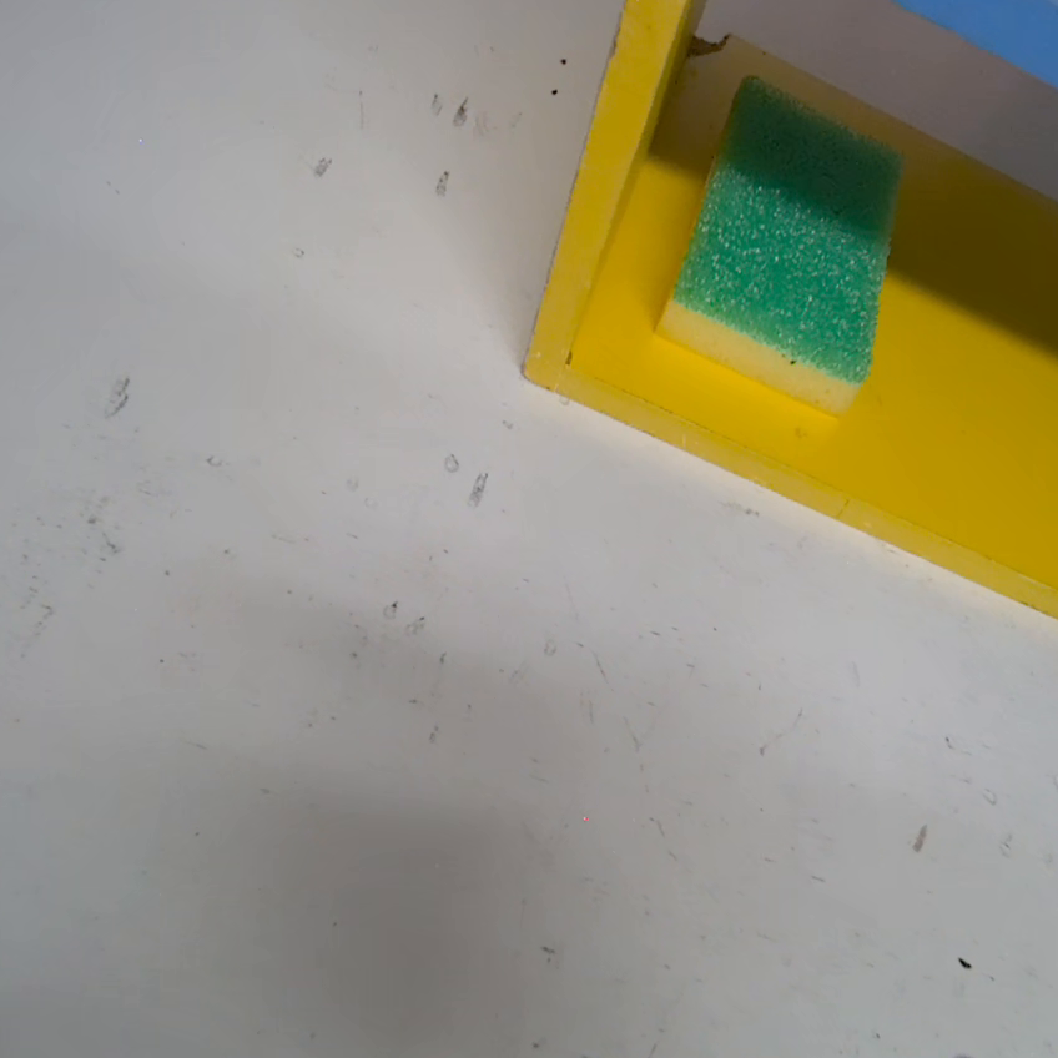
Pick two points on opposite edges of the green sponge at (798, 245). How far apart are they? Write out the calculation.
True size ≈ 6.7 cm
Endpoints: (699, 213), (885, 274)
Size in the image = √((885 − 699)² + (274 − 213)²) = 196 px
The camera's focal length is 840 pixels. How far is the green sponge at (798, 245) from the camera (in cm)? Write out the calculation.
Depth = focal length × true size / size in the image = 840 × 6.7 / 196 = 28.7 cm
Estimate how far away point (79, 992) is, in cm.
17.3
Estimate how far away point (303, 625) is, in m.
0.217
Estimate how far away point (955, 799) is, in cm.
24.9
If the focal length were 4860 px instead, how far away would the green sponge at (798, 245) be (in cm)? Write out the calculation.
Depth = focal length × true size / size in the image = 4860 × 6.7 / 196 = 166.1 cm
